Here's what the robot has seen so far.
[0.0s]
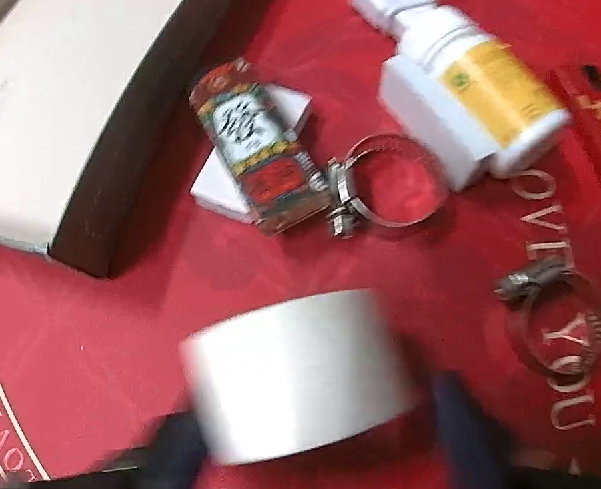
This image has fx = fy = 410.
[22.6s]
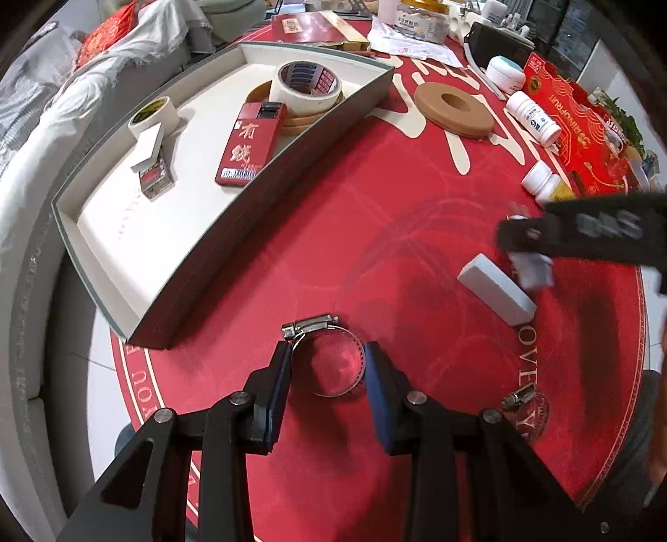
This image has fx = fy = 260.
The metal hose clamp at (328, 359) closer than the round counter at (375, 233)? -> Yep.
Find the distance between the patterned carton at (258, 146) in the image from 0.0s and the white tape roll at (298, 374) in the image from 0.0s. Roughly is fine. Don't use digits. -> Seven centimetres.
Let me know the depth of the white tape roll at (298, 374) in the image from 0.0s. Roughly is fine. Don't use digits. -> Eight centimetres.
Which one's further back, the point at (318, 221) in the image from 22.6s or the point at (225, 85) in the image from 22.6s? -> The point at (225, 85) in the image from 22.6s.
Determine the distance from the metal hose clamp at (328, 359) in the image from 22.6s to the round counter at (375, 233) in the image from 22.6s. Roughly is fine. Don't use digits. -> Eight centimetres.
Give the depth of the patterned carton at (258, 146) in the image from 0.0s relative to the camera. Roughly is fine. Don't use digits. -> Thirteen centimetres.
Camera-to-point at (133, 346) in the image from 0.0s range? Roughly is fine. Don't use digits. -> Thirteen centimetres.
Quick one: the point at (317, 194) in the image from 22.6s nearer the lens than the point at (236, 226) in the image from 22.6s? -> Nope.
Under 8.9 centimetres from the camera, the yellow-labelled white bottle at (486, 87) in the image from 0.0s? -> Nope.
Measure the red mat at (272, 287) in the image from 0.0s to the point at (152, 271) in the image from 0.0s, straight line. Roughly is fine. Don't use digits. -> Four centimetres.
